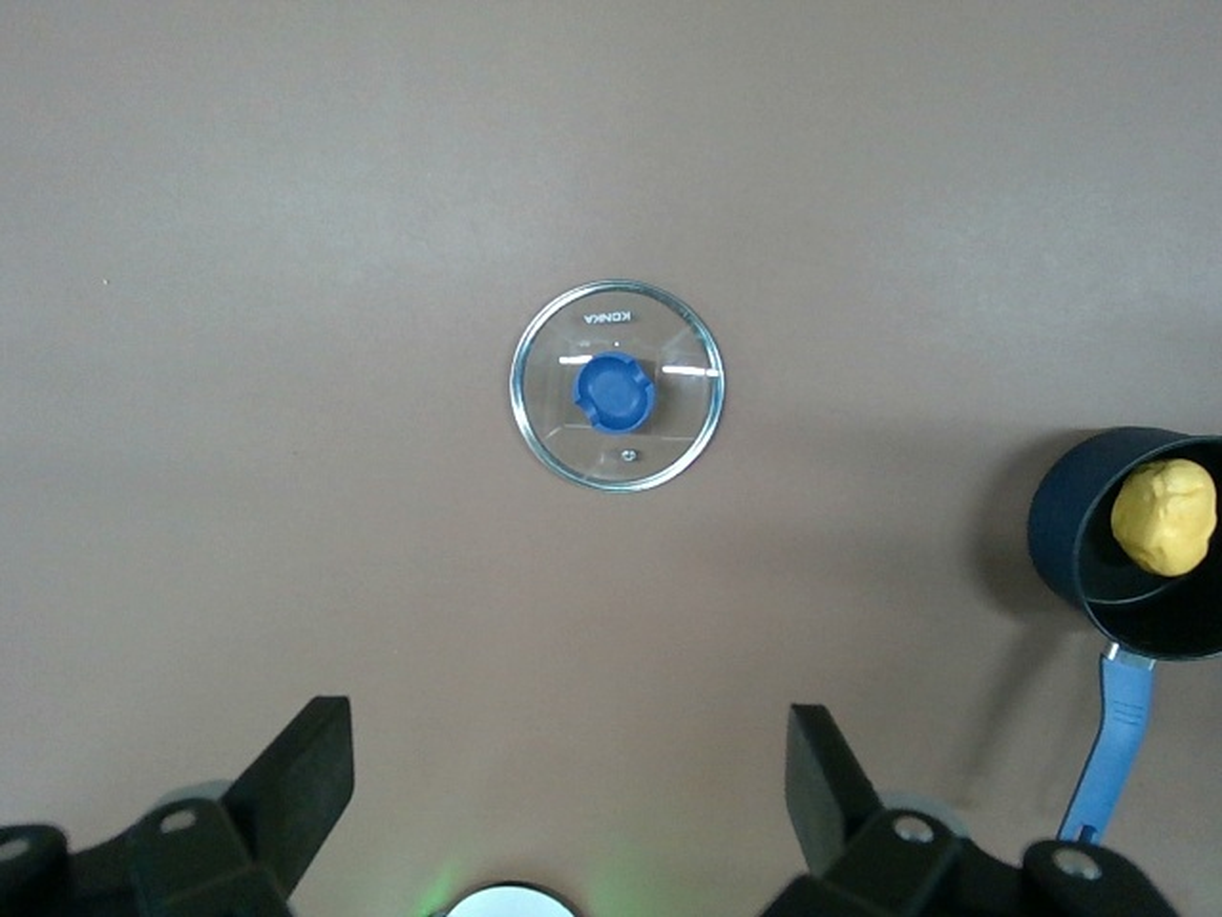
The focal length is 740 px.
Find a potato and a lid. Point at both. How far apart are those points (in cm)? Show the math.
Potato: pixel (1165, 516), depth: about 55.3 cm
Lid: pixel (617, 386), depth: about 55.4 cm
Gap in the image plane: about 42.5 cm
Depth gap = 55.4 - 55.3 = 0.1 cm
Total distance = sqrt(gap in the image plane^2 + depth gap^2) = sqrt(42.5^2 + 0.1^2) = 42.5 cm
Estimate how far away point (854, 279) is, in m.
0.583
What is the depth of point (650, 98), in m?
0.562
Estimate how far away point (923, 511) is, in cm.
61.7
